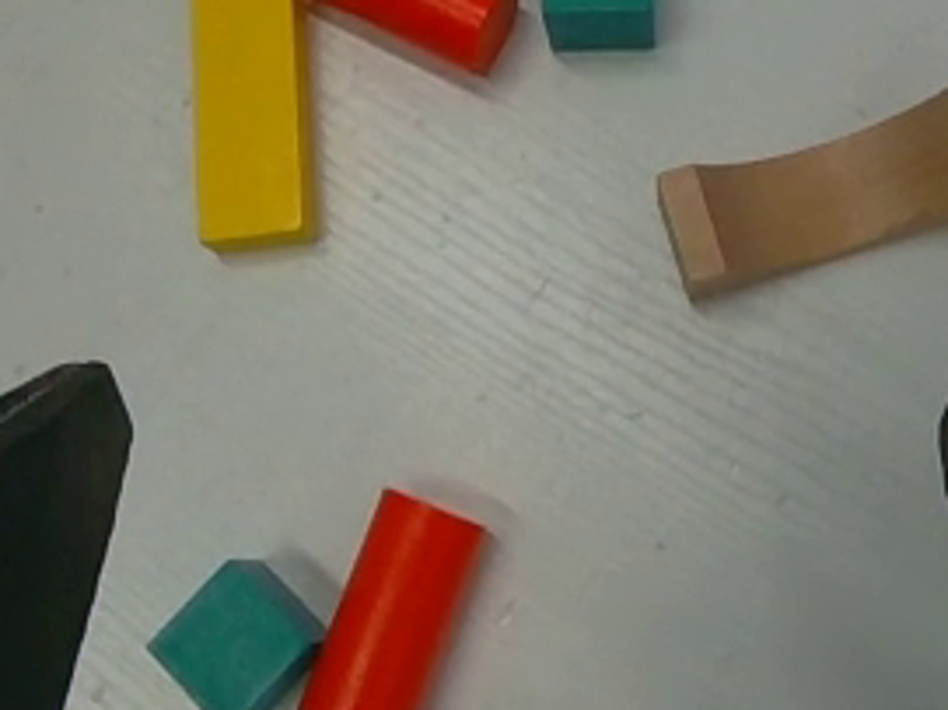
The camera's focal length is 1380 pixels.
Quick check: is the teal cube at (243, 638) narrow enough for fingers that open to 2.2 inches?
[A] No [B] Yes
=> B
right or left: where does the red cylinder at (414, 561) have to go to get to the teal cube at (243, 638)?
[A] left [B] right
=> A
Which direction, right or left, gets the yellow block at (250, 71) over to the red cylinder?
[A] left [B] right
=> B
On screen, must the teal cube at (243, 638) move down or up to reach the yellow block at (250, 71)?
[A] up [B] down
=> A
